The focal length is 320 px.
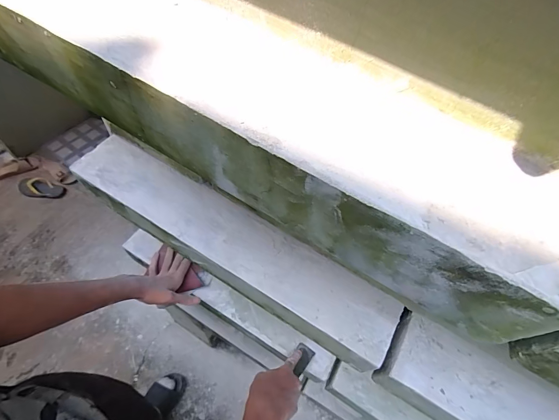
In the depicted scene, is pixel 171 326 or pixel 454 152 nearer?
pixel 454 152

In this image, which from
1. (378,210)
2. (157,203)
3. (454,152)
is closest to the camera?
(378,210)

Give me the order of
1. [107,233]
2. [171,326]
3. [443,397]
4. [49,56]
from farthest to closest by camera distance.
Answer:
[107,233]
[171,326]
[443,397]
[49,56]

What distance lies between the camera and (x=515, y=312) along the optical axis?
174 mm

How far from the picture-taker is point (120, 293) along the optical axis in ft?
1.800

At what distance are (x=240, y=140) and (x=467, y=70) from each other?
5.52 inches

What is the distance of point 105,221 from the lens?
1673mm

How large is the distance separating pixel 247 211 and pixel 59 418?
32.5 cm

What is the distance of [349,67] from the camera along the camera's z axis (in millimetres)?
224

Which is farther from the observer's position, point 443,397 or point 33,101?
point 33,101

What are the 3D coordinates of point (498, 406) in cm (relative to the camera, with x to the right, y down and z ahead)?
(26.4, 23.7, 38.1)

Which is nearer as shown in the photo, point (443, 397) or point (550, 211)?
point (550, 211)

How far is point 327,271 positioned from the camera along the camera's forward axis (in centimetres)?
44.9

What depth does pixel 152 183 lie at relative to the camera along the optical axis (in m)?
0.491

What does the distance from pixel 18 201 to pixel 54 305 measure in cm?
159.4

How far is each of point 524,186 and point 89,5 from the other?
0.440m

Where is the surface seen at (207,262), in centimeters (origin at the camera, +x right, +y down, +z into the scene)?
(-10.6, 7.7, 46.3)

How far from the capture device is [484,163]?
20.9cm

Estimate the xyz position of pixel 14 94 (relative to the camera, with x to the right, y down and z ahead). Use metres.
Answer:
(-1.195, -0.520, 1.423)

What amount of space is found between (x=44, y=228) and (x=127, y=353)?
31.08 inches

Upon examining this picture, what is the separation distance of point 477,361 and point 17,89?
1.897 meters

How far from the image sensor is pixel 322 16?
0.207 metres

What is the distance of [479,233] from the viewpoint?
17.0cm
